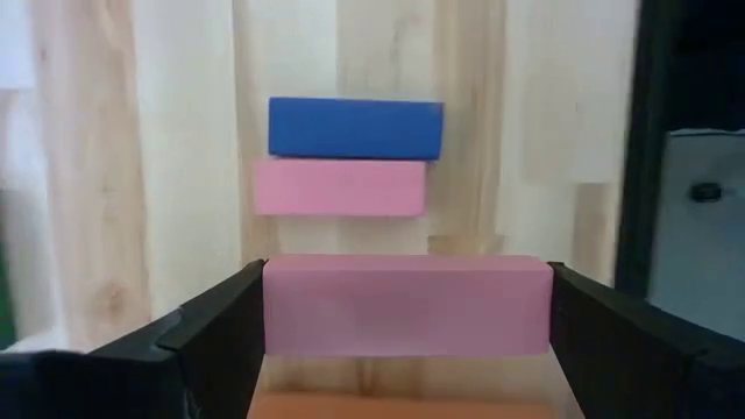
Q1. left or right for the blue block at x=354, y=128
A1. Left.

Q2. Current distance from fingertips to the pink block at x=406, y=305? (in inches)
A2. 0.6 inches.

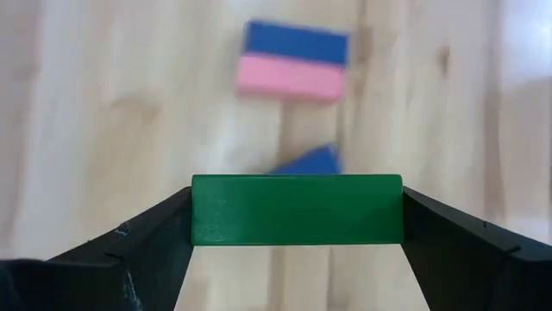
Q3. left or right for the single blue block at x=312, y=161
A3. Right.

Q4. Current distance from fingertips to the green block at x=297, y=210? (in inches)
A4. 0.7 inches.

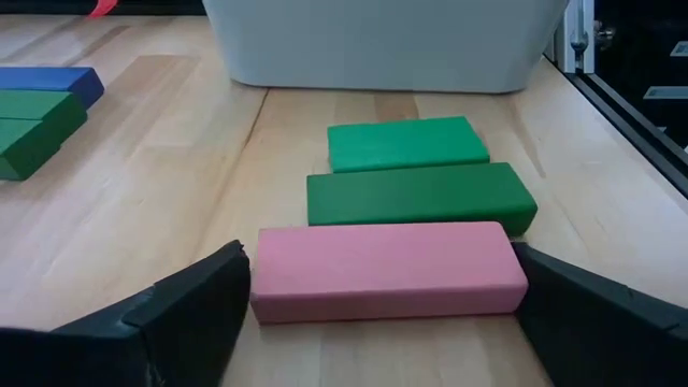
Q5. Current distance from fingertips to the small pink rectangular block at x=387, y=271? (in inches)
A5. 0.6 inches.

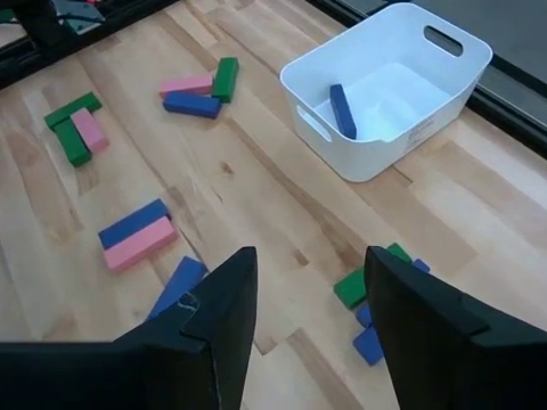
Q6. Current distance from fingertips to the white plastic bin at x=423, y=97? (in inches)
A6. 16.2 inches.

